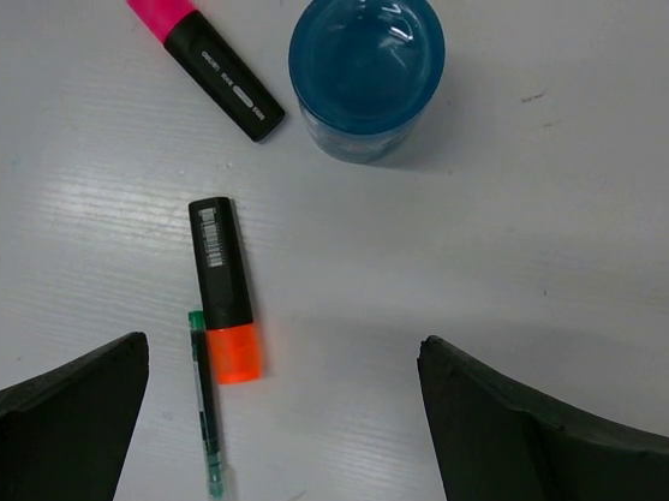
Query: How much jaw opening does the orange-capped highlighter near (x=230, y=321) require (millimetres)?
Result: Around 26 millimetres.
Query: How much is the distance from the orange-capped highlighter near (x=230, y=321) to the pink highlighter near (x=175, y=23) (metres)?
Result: Around 0.162 metres.
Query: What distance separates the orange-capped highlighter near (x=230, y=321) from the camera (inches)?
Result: Around 10.3 inches.
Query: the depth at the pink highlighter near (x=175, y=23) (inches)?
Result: Around 9.8 inches.
